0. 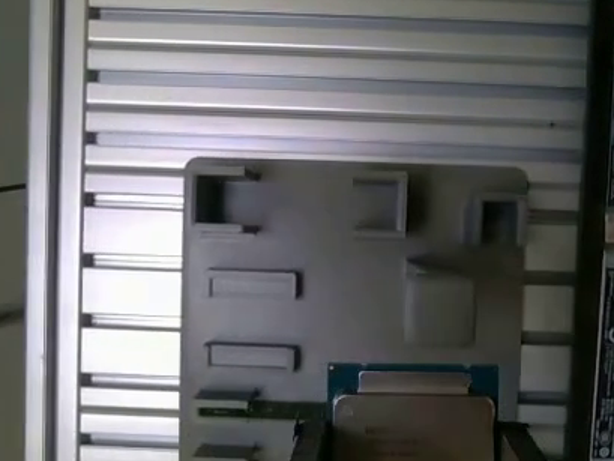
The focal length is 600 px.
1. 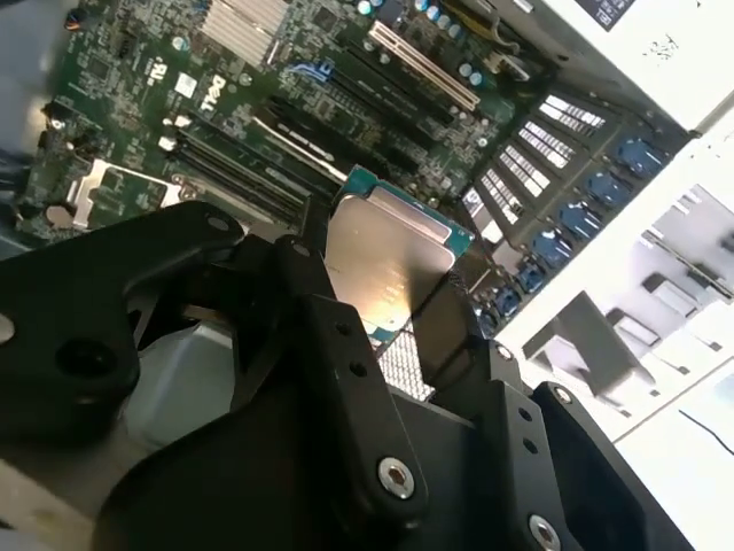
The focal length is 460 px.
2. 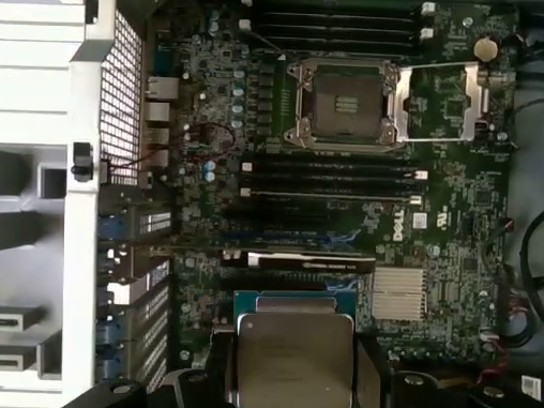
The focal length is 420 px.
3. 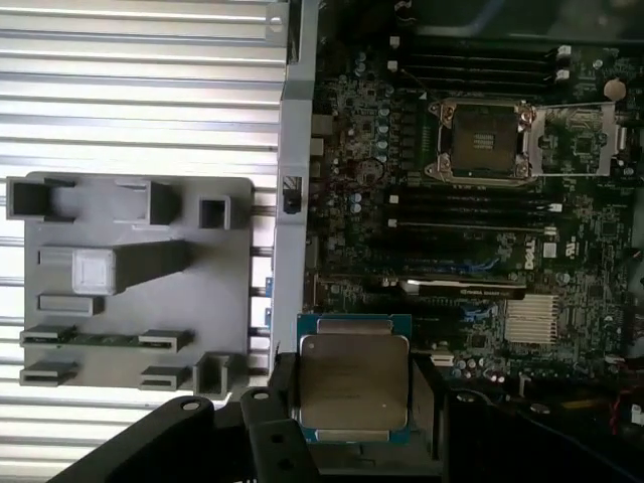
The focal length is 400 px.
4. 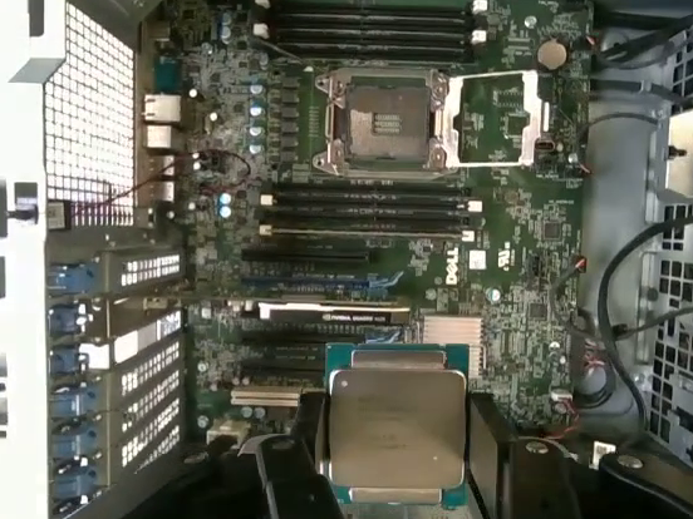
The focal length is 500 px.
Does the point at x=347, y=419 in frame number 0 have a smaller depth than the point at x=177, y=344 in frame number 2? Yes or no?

yes

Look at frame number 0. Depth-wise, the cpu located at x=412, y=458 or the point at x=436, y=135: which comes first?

the cpu located at x=412, y=458

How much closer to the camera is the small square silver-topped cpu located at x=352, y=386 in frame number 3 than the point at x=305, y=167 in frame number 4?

19.8 cm

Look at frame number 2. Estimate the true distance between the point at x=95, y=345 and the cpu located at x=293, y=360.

11.6 cm

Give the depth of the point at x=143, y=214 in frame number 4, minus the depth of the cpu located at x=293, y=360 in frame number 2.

17.7 cm

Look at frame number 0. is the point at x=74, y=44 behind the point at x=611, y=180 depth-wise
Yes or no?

yes

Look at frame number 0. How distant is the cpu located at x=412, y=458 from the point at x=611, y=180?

26.2 cm

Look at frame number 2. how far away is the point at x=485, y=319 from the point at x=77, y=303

33.0 cm

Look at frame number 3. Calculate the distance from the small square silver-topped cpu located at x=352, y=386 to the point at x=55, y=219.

33.8 cm

